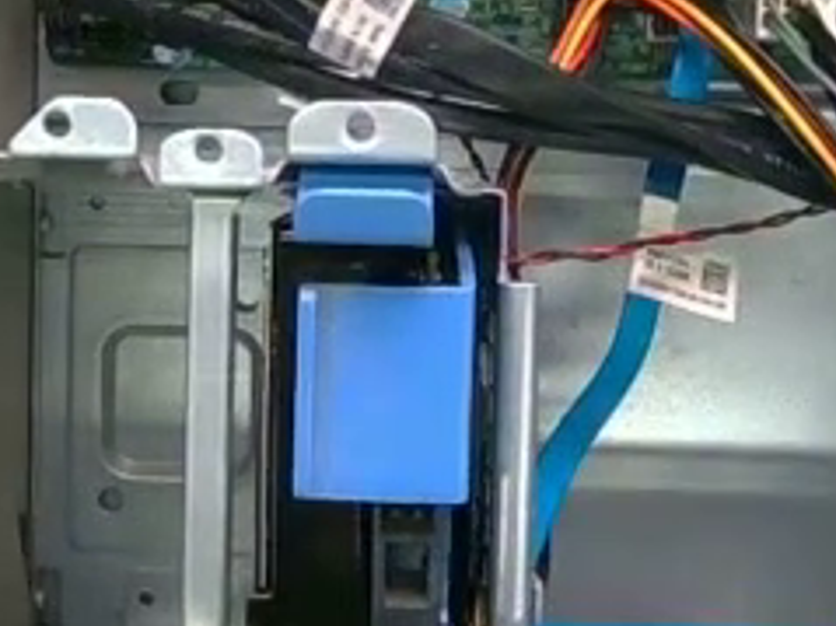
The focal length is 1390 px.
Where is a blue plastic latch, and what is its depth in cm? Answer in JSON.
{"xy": [383, 354], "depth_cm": 16.6}
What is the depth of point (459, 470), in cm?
16.7
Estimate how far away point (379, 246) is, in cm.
16.7
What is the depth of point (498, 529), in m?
0.178
